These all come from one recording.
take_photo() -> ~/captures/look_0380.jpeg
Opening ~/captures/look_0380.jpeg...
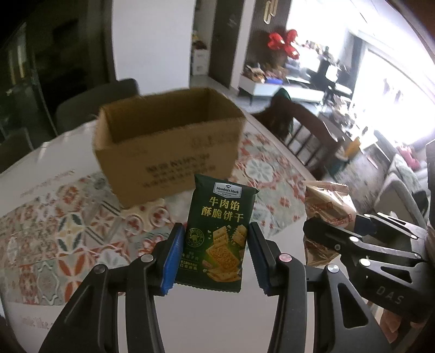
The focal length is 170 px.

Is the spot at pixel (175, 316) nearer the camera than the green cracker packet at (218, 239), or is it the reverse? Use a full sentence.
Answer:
In this photo, of the spot at pixel (175, 316) and the green cracker packet at (218, 239), the one closer to the camera is the green cracker packet at (218, 239).
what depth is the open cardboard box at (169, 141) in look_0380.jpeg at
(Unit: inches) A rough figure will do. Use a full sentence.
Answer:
The estimated depth of the open cardboard box at (169, 141) in look_0380.jpeg from the camera is 8 inches.
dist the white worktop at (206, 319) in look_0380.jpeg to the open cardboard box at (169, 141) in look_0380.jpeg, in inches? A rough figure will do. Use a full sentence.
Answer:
The vector from the white worktop at (206, 319) in look_0380.jpeg to the open cardboard box at (169, 141) in look_0380.jpeg has a length of 11 inches.
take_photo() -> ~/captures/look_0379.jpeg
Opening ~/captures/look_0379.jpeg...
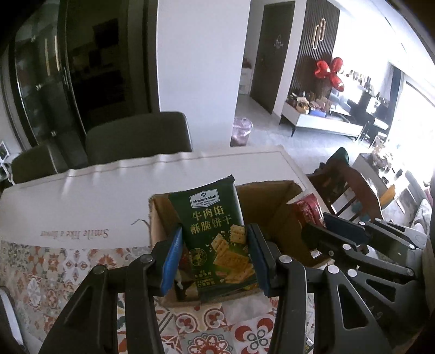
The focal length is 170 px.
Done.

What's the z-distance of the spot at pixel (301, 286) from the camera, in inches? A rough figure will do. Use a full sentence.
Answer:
The camera sees the spot at pixel (301, 286) at a depth of 2 inches.
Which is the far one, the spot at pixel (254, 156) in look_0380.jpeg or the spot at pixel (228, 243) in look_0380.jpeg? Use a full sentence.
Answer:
Between the spot at pixel (254, 156) in look_0380.jpeg and the spot at pixel (228, 243) in look_0380.jpeg, the object deeper in the scene is the spot at pixel (254, 156) in look_0380.jpeg.
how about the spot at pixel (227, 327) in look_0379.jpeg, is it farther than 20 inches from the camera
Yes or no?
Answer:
no
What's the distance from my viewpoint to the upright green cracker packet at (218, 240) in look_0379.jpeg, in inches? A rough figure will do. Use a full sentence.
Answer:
The depth of the upright green cracker packet at (218, 240) in look_0379.jpeg is 4 inches.
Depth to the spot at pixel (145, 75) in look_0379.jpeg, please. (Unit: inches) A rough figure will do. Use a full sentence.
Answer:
The range from the camera to the spot at pixel (145, 75) in look_0379.jpeg is 37 inches.
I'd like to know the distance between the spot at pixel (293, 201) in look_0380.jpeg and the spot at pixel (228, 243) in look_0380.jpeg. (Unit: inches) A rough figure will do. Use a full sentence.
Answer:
distance from the spot at pixel (293, 201) in look_0380.jpeg to the spot at pixel (228, 243) in look_0380.jpeg is roughly 11 inches
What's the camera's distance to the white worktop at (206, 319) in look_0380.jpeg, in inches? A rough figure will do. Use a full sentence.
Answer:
From where the picture was taken, the white worktop at (206, 319) in look_0380.jpeg is about 7 inches away.
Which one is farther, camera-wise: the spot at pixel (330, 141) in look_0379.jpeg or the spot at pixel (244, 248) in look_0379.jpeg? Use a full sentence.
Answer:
When the spot at pixel (330, 141) in look_0379.jpeg and the spot at pixel (244, 248) in look_0379.jpeg are compared by camera distance, the farther is the spot at pixel (330, 141) in look_0379.jpeg.
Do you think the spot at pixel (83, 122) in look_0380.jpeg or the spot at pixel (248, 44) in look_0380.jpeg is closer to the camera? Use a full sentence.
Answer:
Looking at the spot at pixel (83, 122) in look_0380.jpeg and the spot at pixel (248, 44) in look_0380.jpeg, what sits nearer the lens is the spot at pixel (83, 122) in look_0380.jpeg.
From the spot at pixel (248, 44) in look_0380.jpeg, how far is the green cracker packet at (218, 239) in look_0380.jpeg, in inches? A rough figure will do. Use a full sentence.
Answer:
In the real scene, the spot at pixel (248, 44) in look_0380.jpeg and the green cracker packet at (218, 239) in look_0380.jpeg are separated by 103 inches, point to point.
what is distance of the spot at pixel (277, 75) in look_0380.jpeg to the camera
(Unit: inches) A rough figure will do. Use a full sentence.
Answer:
In camera coordinates, the spot at pixel (277, 75) in look_0380.jpeg has a depth of 80 inches.
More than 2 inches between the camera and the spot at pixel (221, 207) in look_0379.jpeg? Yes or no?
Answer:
yes
